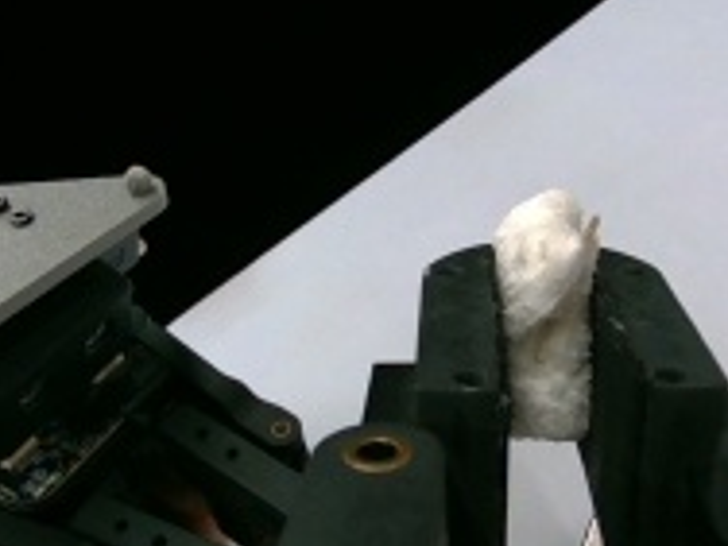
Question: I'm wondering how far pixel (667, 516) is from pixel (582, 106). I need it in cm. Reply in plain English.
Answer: As the crow flies, pixel (582, 106) to pixel (667, 516) is 35 cm.

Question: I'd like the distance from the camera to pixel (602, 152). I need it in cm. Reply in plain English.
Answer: Pixel (602, 152) has a depth from the camera of 36 cm.

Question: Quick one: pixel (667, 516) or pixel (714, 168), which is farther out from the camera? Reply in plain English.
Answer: Depth comparison of pixel (714, 168) and pixel (667, 516): the farther is pixel (714, 168).

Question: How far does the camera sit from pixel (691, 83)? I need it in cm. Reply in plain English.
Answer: The distance from the camera to pixel (691, 83) is 36 cm.

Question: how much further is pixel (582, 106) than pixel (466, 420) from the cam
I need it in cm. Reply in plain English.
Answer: From the camera, pixel (582, 106) is more distant than pixel (466, 420) by 33 cm.

